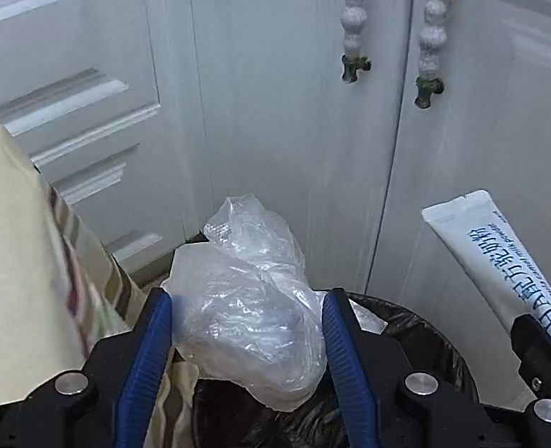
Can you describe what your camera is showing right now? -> Your gripper is holding a crumpled piece of clear plastic over a black-lined bin, with pale panelled doors behind it and a white item with dark printing at the right.
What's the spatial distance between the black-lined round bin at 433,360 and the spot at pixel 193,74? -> 50.7 cm
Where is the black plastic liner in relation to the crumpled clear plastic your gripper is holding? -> The black plastic liner is underneath the crumpled clear plastic.
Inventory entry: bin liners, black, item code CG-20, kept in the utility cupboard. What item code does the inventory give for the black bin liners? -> The item code for the black bin liners is CG-20.
